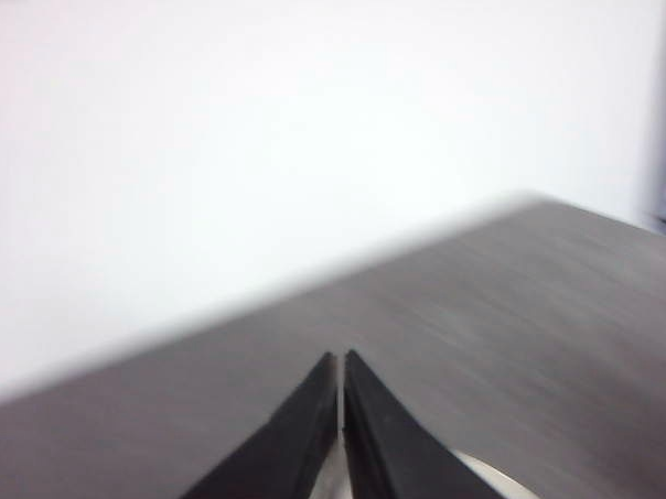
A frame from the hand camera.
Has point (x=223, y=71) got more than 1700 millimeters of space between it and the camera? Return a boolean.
False
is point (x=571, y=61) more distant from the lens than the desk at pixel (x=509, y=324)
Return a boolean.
True
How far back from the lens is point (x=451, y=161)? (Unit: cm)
97.9 centimeters.
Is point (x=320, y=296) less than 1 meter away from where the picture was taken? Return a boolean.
True
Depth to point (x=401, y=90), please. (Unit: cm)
84.4 centimeters.
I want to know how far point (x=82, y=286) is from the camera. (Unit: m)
0.688 meters.
